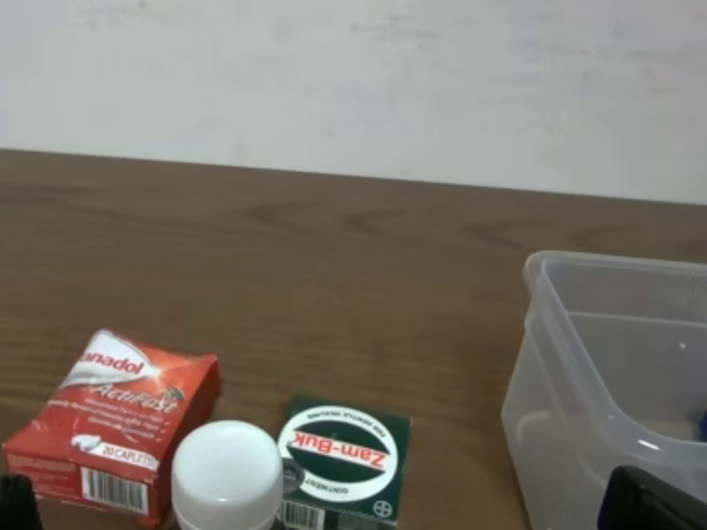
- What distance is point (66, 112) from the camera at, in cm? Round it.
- about 57cm
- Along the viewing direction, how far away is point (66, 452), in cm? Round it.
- about 24cm
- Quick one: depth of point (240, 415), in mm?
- about 318mm
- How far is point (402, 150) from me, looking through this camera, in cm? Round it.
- about 61cm
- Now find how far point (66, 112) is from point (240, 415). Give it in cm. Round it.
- about 40cm
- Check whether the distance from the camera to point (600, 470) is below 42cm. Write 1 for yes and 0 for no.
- 1
